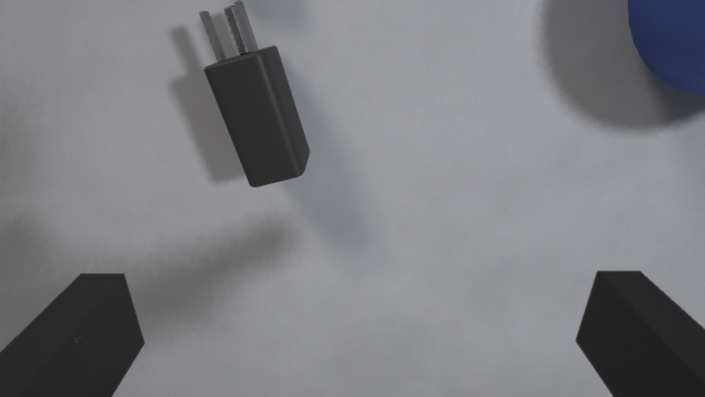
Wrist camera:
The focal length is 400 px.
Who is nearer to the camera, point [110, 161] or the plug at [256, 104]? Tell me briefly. Should be the plug at [256, 104].
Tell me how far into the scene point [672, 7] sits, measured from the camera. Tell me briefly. Somewhere near 13.6 cm.
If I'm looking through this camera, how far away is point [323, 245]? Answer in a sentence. I'd say 20.2 cm.
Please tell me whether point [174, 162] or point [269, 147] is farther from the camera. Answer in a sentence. Point [174, 162] is the more distant one.
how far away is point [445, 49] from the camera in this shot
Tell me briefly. Depth: 16.4 cm.
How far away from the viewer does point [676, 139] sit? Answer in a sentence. I'd say 18.1 cm.
